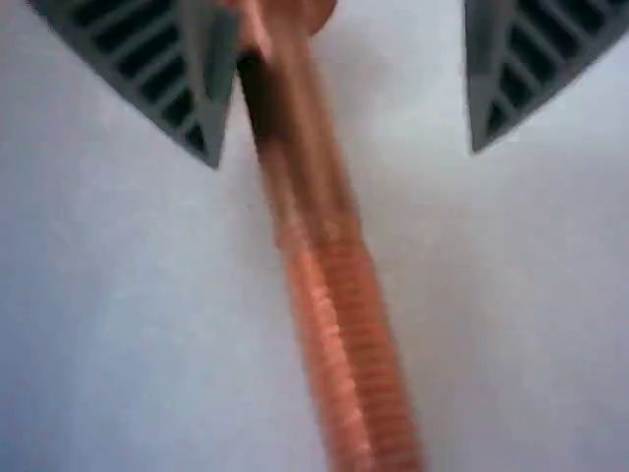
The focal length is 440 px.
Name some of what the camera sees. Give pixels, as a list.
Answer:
- copper bolt [324, 276]

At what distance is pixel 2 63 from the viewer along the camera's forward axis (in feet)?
0.40
